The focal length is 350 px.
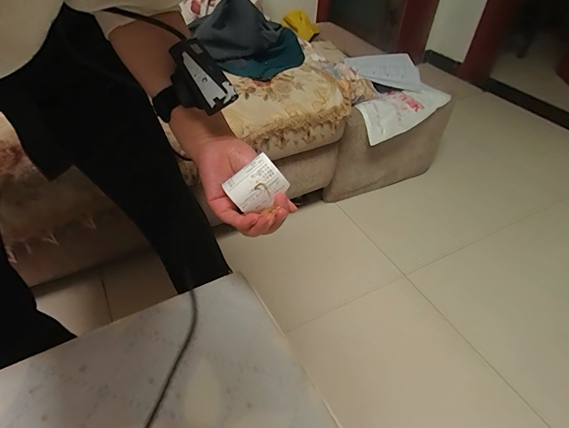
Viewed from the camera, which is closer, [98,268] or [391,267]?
[98,268]

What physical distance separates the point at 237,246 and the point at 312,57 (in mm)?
735

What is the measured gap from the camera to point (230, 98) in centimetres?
34.7

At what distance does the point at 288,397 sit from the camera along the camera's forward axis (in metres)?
0.390

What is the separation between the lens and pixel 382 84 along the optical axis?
1267 mm

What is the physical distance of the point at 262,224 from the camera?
0.344 m

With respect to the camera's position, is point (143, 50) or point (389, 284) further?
point (389, 284)

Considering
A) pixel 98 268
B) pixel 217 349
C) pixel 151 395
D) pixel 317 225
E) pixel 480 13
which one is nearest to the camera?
pixel 151 395

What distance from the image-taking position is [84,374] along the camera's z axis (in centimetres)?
39.9

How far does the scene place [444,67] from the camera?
2.310 meters

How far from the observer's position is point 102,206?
0.773 meters

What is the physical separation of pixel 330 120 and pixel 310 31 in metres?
0.828

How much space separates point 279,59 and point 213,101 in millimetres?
743

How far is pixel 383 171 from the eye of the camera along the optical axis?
134.8 cm

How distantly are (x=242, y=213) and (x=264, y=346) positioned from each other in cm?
17.6

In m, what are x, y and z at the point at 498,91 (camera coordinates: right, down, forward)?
(1.362, -0.774, 2.263)

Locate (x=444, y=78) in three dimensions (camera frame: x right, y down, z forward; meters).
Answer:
(1.135, -0.964, 2.524)

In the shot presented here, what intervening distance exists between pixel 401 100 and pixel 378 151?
184mm

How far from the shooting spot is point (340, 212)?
50.27 inches

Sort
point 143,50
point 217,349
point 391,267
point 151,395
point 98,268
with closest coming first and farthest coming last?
point 143,50
point 151,395
point 217,349
point 98,268
point 391,267

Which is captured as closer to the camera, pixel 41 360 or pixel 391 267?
pixel 41 360

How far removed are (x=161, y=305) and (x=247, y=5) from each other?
2.971 feet

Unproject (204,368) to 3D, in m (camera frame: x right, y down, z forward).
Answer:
(-0.094, 0.179, 0.410)
